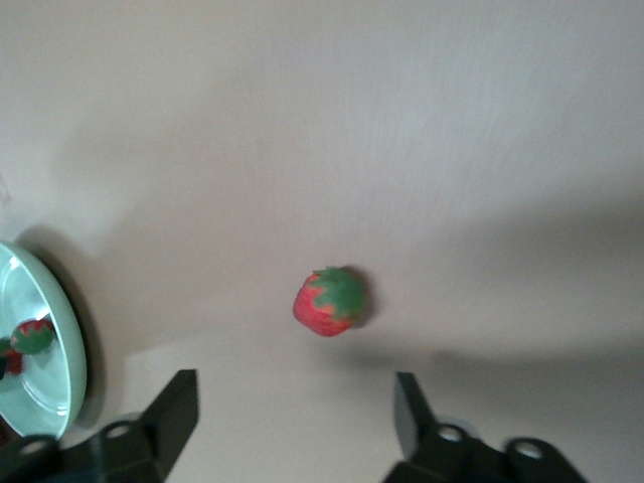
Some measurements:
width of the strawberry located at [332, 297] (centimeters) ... 3
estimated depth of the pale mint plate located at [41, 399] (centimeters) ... 38
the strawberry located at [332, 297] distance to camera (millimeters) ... 185
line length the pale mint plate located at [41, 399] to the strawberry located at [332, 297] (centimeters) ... 37
